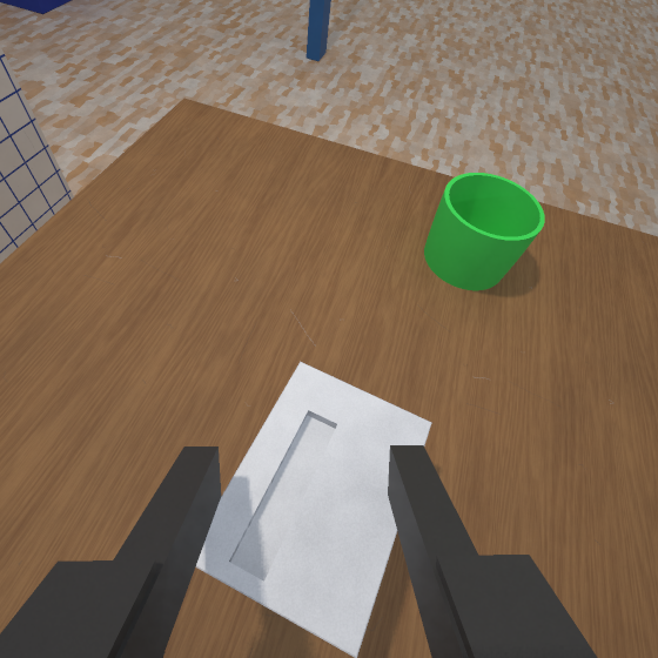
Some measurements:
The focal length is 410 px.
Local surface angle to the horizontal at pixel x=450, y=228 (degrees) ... 88 degrees
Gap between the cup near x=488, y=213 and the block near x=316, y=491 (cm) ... 14.9 cm
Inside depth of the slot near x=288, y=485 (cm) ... 0.7 cm
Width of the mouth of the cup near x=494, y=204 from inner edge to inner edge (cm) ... 6.9 cm
